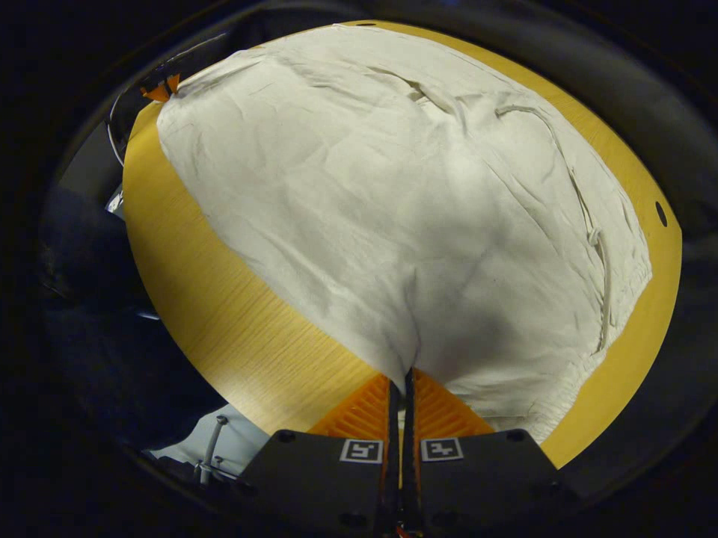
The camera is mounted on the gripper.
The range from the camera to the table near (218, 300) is 15.7cm.
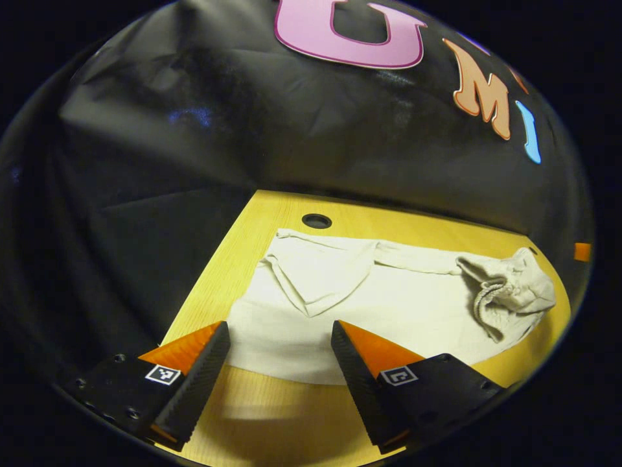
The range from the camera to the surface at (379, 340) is 11.6cm.
